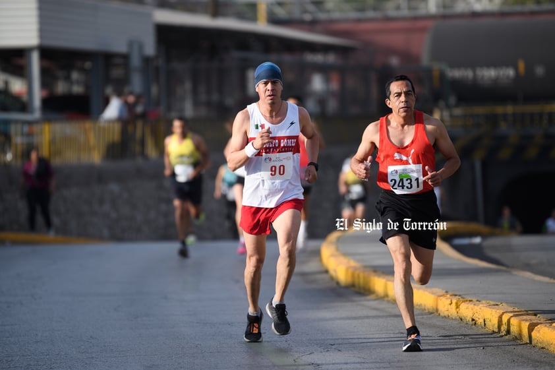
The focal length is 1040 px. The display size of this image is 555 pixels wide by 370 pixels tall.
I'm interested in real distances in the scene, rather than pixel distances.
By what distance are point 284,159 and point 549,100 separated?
36.7m

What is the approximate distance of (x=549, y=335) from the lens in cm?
691

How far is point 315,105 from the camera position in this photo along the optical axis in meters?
36.0

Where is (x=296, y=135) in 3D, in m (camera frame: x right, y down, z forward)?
(0.14, -0.37, 7.72)

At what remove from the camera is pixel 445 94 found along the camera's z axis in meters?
40.9

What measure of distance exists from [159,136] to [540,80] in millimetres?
20639

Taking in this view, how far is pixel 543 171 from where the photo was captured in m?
35.8

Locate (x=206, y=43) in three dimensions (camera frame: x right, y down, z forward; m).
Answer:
(-2.80, -5.61, 41.28)

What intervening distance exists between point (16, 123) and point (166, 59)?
16.5m

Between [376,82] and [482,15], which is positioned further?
[482,15]

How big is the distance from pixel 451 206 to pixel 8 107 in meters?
15.6

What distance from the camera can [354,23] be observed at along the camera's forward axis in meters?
60.7

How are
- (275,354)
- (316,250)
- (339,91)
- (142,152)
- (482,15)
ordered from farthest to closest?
(482,15)
(339,91)
(142,152)
(316,250)
(275,354)

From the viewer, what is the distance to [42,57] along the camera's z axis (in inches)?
1176

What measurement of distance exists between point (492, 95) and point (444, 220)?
54.3 ft

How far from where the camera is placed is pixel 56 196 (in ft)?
80.0

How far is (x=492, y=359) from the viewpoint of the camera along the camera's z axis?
22.1 ft

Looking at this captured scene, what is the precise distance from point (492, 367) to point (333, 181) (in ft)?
81.4

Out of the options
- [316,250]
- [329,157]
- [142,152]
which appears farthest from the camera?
[329,157]

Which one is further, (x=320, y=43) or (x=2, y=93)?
(x=320, y=43)

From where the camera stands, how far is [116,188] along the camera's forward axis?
2508 cm

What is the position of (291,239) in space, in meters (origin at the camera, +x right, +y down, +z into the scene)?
(0.10, 0.39, 7.57)

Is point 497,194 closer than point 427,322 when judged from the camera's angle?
No
